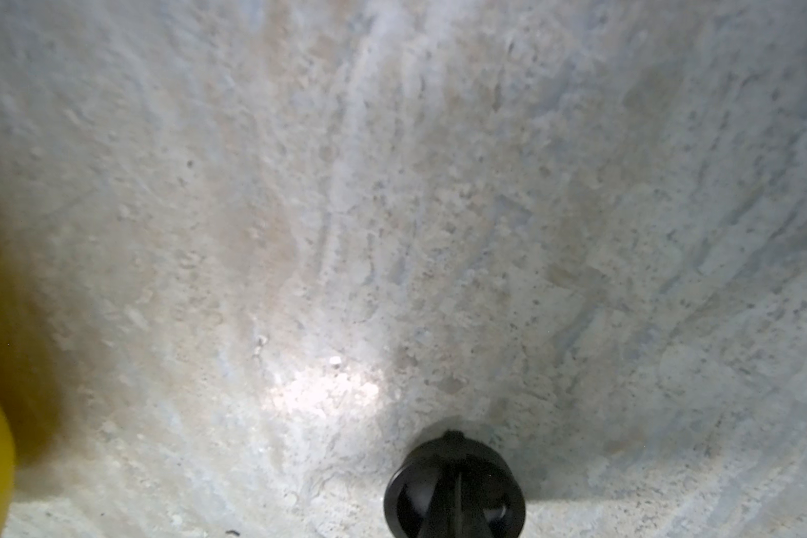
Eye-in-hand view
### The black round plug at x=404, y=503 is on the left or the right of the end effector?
Pretty sure it's left.

